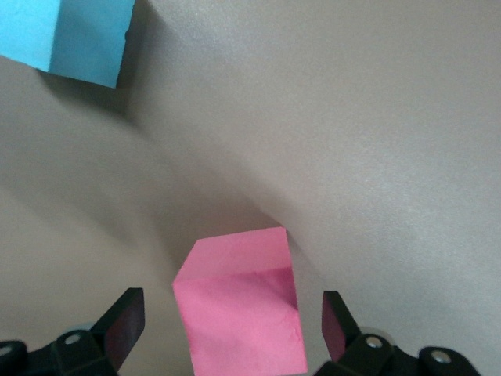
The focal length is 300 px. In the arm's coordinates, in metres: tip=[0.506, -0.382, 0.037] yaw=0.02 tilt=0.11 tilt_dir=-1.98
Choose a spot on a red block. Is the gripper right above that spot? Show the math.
Red block: at (243, 309)
Going straight down, the gripper lands at: (233, 306)
Error right in the picture ≈ 0.007 m
Error up in the picture ≈ 0.007 m
Picture right, in the arm's axes = (cos(yaw), sin(yaw)) = (cos(0.02), sin(0.02)) = (1.000, 0.020)
Picture up, in the arm's axes = (-sin(yaw), cos(yaw)) = (-0.020, 1.000)
Move = error right × picture right + error up × picture up = 0.007 × (1.000, 0.020) + 0.007 × (-0.020, 1.000) = (0.007, 0.007) m
Goal = tip + move = (0.506, -0.382) + (0.007, 0.007) = (0.513, -0.375) m
Length of the move = √(0.007² + 0.007²) = 0.010 m
Lined up (within 0.02 m)? 0.010 < 0.02, so yes
